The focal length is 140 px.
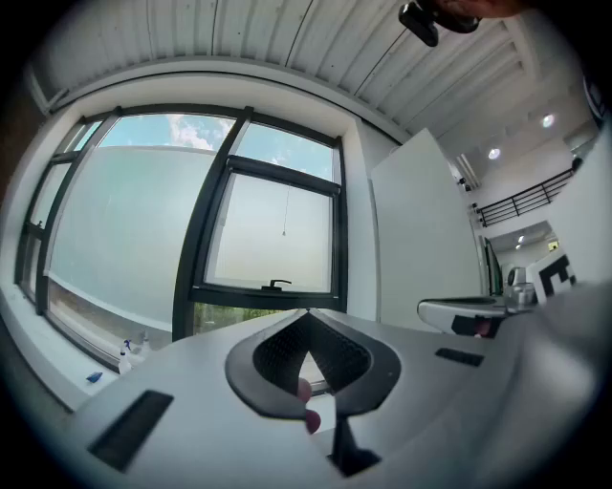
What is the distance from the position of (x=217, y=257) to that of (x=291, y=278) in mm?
460

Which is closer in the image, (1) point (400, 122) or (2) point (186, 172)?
(2) point (186, 172)

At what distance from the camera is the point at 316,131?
49.18 inches

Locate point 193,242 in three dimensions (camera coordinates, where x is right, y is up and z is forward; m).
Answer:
(-0.573, 0.002, 0.627)

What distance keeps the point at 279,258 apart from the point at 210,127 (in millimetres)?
1237

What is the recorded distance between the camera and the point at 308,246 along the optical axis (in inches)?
38.92

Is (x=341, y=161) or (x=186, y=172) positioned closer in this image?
(x=186, y=172)

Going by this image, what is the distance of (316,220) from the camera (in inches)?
41.89

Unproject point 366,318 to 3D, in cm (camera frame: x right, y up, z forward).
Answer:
(32.0, -40.5, 68.3)

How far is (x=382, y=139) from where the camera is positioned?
1181 millimetres

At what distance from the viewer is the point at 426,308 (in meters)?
0.124

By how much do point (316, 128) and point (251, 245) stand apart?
1.292 meters

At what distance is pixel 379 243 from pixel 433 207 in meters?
0.341

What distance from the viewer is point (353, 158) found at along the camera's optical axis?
1.049m

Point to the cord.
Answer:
(284,232)

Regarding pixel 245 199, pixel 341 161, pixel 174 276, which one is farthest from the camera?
pixel 341 161

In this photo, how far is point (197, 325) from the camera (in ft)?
2.083

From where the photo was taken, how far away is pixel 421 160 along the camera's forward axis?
1.642 feet
